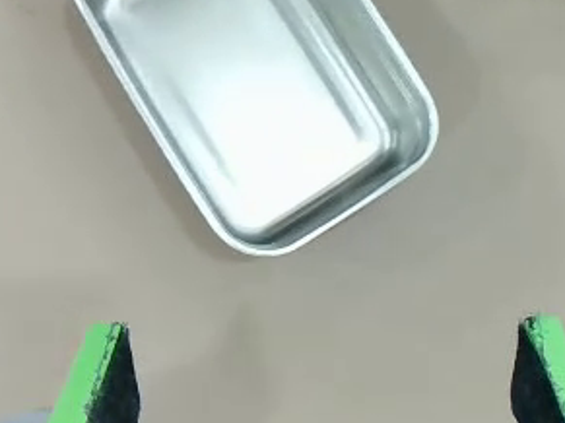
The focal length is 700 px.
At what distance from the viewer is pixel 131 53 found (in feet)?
1.209

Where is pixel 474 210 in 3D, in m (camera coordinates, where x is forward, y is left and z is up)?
(0.399, -0.111, -0.001)

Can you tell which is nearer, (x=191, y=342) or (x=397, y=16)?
(x=191, y=342)

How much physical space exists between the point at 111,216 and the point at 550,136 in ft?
0.862

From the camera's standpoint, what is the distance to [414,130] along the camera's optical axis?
356mm

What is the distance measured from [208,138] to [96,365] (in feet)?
0.859

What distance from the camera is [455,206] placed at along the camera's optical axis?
39.8 cm

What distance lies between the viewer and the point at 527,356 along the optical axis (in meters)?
0.128

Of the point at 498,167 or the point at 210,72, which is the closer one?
the point at 210,72

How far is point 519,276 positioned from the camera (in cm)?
40.2

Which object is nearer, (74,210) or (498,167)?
(74,210)

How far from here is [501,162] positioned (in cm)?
40.3

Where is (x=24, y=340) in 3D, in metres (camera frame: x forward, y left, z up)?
(0.358, 0.138, -0.071)

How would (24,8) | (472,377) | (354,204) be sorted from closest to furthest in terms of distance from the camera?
(354,204) → (24,8) → (472,377)

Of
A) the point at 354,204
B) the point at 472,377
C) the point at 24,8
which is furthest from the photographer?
the point at 472,377

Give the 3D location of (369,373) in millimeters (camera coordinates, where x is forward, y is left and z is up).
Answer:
(386, -48, -91)

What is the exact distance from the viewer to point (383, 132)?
382 mm

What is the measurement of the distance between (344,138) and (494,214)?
0.331 ft

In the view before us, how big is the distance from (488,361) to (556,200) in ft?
0.347

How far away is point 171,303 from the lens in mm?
371

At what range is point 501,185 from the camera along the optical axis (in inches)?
15.85

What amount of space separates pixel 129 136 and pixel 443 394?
22.9 cm

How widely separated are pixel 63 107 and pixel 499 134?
252 mm
